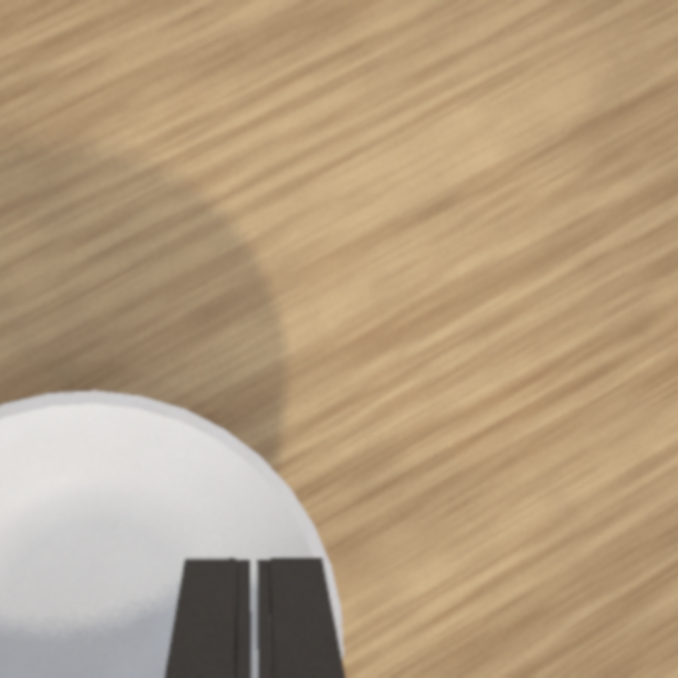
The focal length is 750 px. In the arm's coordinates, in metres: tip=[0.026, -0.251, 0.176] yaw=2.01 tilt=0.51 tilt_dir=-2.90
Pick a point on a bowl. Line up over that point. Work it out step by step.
Bowl: pixel (49, 543)
Going straight down, the gripper lands at: (217, 491)
Offset right in the picture ≈ -0.045 m
Offset up in the picture ≈ -0.014 m
Picture right, in the arm's axes = (cos(yaw), sin(yaw)) = (cos(2.01), sin(2.01)) = (-0.425, 0.905)
Picture up, in the arm's axes = (-sin(yaw), cos(yaw)) = (-0.905, -0.425)
Move = offset right × picture right + offset up × picture up = -0.045 × (-0.425, 0.905) + (-0.014) × (-0.905, -0.425) = (0.032, -0.035) m
New position = tip + move = (0.026, -0.251) + (0.032, -0.035) = (0.058, -0.286) m
Distance to move = √(0.032² + (-0.035)²) = 0.047 m
Lined up to begin with (within 0.02 m)? 0.047 ≥ 0.02, so no
